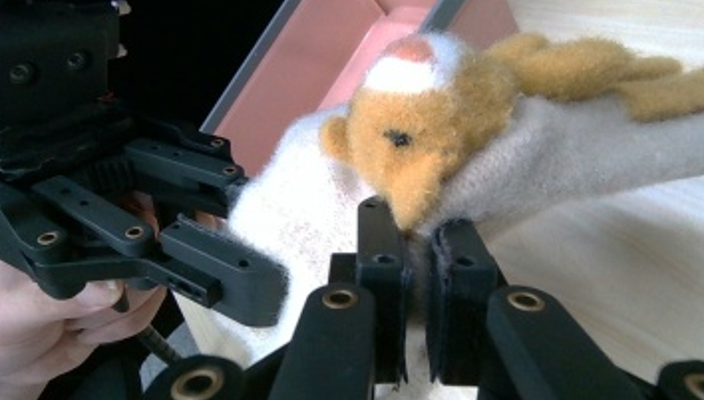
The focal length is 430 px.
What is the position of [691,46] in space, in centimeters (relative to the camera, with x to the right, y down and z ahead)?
(19.3, -8.7, 23.8)

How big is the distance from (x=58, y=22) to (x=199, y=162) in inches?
2.67

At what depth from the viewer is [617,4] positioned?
0.278 meters

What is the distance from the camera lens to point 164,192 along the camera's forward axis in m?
0.181

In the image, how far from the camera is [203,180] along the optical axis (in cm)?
17.3

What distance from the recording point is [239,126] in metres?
0.407

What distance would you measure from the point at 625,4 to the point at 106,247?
323 millimetres

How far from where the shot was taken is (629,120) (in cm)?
10.4

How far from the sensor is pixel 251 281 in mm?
126

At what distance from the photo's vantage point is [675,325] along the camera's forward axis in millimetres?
194

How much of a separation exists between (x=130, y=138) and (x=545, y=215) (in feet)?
0.731

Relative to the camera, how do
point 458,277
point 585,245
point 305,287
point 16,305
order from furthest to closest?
1. point 585,245
2. point 16,305
3. point 305,287
4. point 458,277

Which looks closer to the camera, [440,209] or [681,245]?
[440,209]

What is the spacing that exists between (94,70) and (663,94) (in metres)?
0.197

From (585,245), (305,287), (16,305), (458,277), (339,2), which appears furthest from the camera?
(339,2)

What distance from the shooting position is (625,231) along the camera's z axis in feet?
0.729

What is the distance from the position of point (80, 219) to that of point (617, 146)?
15.2 cm

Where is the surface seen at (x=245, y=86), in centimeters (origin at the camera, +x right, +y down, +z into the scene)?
(-9.7, -10.4, 39.7)

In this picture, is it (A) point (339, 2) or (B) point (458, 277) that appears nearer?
(B) point (458, 277)

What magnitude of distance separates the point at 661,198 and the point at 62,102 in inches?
10.98

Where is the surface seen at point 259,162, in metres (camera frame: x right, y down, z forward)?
(-0.091, -0.037, 0.430)

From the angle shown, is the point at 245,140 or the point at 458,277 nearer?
the point at 458,277

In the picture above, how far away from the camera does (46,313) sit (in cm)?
16.3
